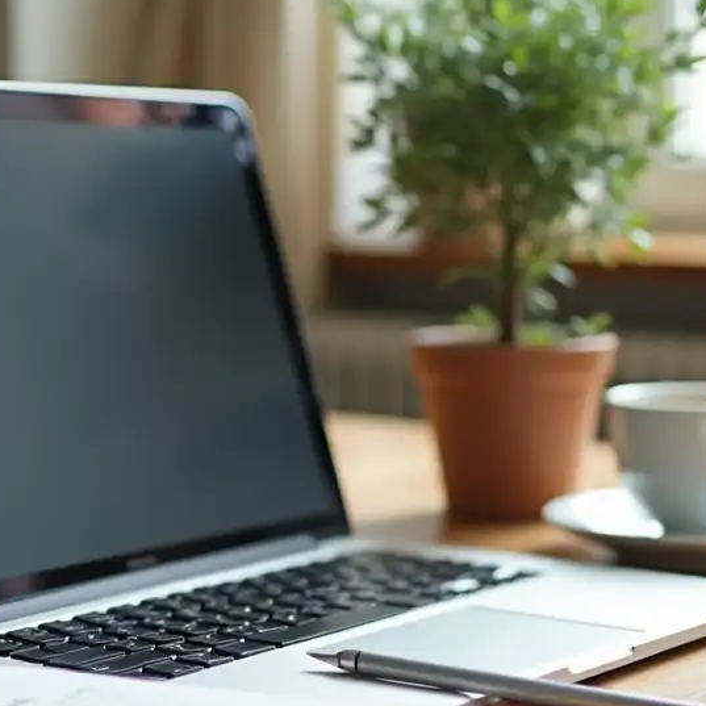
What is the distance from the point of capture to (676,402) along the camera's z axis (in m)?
1.22

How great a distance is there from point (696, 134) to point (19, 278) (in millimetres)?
1701

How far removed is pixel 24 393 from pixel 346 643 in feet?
0.74

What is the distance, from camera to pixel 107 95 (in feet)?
3.60

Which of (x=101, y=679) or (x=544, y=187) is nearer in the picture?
(x=101, y=679)

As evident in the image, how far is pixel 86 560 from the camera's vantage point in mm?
960

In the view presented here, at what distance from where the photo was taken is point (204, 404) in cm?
109

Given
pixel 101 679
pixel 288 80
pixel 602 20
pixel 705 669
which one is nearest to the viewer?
pixel 101 679

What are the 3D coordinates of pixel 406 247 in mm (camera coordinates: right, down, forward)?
(68, -132, 2518)

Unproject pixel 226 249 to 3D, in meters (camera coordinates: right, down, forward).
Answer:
(-0.07, -0.06, 1.15)

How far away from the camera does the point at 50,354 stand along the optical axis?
39.3 inches

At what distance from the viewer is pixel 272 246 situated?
1184 mm

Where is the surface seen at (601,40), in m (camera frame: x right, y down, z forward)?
(0.15, -0.19, 1.25)

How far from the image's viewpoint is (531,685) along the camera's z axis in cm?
75

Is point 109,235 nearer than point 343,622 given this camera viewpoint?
No

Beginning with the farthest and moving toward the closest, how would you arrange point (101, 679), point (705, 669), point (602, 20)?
point (602, 20)
point (705, 669)
point (101, 679)

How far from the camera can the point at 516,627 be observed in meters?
0.88

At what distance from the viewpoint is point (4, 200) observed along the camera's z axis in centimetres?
100

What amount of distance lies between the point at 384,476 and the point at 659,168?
49.3 inches

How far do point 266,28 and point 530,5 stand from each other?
44.8 inches

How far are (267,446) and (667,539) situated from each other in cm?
23

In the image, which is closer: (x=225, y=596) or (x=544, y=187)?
(x=225, y=596)

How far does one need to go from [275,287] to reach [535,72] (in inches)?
8.6
